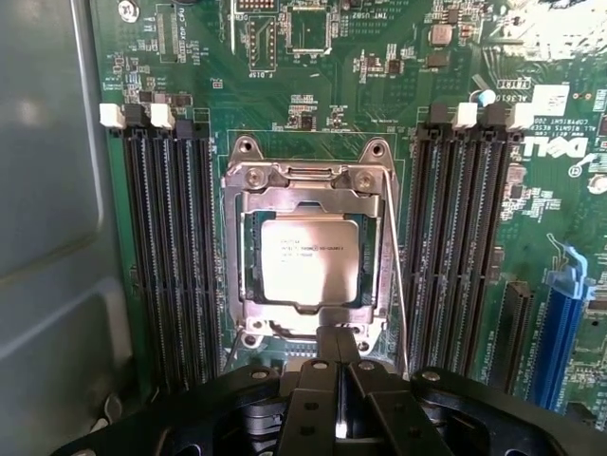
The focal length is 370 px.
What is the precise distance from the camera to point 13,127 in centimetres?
11.9

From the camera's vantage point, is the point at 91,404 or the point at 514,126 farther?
the point at 91,404

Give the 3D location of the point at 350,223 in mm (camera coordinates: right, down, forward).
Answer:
(20, -4, 158)

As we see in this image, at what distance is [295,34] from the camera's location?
146 millimetres

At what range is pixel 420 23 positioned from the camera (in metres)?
0.142

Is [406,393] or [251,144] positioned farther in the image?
[251,144]

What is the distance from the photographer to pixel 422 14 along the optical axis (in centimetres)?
14.1

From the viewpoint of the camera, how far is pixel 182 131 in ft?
0.460

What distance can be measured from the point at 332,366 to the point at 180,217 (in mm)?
98

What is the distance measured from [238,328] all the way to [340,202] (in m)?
0.080

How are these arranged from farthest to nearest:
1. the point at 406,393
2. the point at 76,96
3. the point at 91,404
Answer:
the point at 91,404, the point at 76,96, the point at 406,393

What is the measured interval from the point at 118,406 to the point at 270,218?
12.3 cm

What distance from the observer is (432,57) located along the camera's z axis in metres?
0.144

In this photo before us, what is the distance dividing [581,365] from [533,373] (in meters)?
0.023

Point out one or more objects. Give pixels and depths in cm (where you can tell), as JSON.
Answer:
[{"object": "thin wire locking lever", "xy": [398, 276]}, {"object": "cpu cover", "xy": [309, 183], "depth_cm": 15.6}]

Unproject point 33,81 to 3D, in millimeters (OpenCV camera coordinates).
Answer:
(-92, -52, 126)

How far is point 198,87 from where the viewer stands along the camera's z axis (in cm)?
15.4

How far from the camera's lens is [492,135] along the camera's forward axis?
5.44 inches
